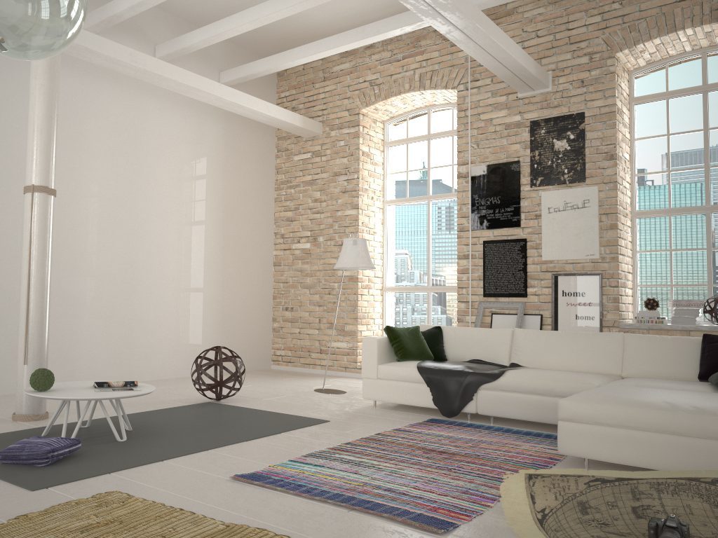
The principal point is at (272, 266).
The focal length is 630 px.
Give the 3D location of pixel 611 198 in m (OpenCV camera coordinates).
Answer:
(3.60, -0.71, 6.64)

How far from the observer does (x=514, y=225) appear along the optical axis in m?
7.27

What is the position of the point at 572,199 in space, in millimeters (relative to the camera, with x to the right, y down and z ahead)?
(3290, -723, 6863)

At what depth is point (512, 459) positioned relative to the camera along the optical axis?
13.2ft

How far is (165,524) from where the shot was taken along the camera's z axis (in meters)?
2.71

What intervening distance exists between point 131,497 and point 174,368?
16.6 ft

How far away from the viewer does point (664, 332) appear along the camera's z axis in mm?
6248

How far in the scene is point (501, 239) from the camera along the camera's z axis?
7374 millimetres

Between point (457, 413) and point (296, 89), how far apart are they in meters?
5.92

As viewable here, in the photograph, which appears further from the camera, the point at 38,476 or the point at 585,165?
the point at 585,165

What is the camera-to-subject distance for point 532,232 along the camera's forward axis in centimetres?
715

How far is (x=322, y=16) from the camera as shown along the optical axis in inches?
324

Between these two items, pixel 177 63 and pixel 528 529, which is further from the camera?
pixel 177 63

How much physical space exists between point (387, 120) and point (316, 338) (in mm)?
3381

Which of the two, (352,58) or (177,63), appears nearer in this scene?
(177,63)

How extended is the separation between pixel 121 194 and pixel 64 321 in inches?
66.4

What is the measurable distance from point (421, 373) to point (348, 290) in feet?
10.4

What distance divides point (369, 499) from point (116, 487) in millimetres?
1306

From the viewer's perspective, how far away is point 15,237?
6.54m

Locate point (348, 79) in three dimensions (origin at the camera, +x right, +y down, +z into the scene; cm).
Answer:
(108, -267, 896)

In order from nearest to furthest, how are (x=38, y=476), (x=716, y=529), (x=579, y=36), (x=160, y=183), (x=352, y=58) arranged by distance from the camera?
1. (x=716, y=529)
2. (x=38, y=476)
3. (x=579, y=36)
4. (x=160, y=183)
5. (x=352, y=58)

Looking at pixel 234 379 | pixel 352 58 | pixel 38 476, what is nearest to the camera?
pixel 38 476

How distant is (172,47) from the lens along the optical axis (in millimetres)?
7783
